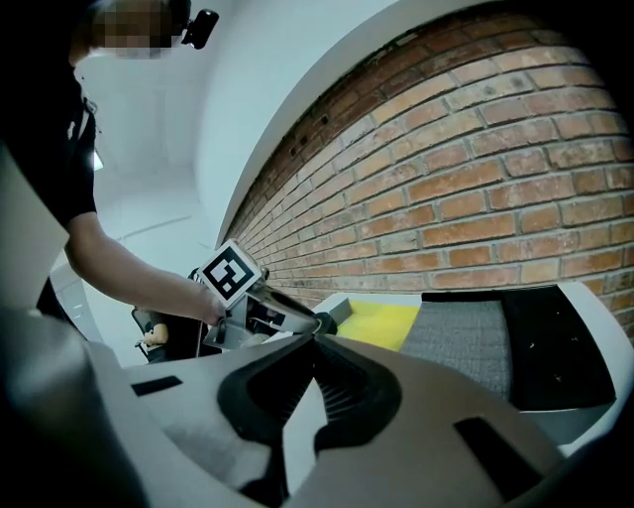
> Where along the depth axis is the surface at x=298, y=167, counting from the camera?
21.8 inches, roughly.
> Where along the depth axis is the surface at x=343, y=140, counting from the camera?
15.3 inches, roughly.
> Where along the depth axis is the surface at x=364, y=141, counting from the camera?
13.8 inches, roughly.
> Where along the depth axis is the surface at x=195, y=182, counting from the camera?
79.2 inches, roughly.
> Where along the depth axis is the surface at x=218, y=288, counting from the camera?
6.5 inches, roughly.
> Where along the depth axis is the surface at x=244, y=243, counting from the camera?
51.6 inches, roughly.
